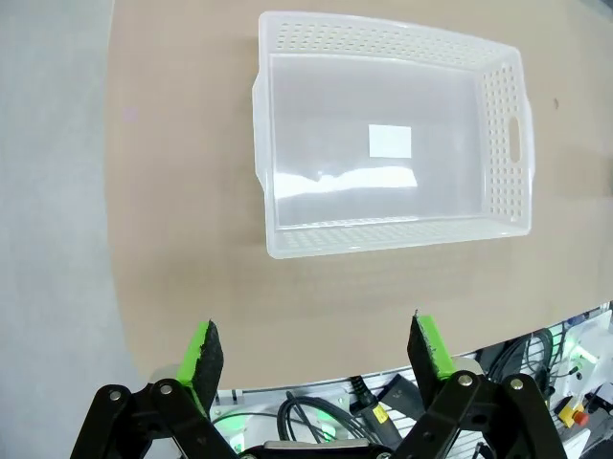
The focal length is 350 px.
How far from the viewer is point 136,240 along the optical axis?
33.7cm

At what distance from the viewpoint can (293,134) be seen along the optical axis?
34.8cm

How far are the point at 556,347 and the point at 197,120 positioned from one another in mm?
900

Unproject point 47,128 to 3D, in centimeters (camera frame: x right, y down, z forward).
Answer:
(-67.5, -27.6, 69.6)

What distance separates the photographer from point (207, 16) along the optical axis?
12.31 inches

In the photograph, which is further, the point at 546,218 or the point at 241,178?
the point at 546,218

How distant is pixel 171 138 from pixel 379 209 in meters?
0.234

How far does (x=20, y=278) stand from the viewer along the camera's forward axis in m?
0.723

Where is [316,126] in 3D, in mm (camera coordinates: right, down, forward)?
(11, -113, 351)

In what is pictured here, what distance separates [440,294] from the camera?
40.5 centimetres

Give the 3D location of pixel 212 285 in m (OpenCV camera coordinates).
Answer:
(-0.100, 0.054, 0.357)

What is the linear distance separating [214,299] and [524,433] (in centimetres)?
32.9

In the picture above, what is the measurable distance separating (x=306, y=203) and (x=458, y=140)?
0.201 m

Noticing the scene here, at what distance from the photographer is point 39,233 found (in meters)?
0.733

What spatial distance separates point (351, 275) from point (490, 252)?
19.4 centimetres

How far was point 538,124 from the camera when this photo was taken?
0.398m

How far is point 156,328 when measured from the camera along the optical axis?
13.87 inches

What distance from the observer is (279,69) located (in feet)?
1.100

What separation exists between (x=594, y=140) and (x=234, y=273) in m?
0.599

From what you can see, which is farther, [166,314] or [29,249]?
[29,249]

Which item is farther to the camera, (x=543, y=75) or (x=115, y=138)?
(x=543, y=75)

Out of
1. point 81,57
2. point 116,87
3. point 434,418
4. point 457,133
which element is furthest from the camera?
point 81,57

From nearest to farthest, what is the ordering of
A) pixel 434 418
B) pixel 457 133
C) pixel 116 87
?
1. pixel 434 418
2. pixel 116 87
3. pixel 457 133
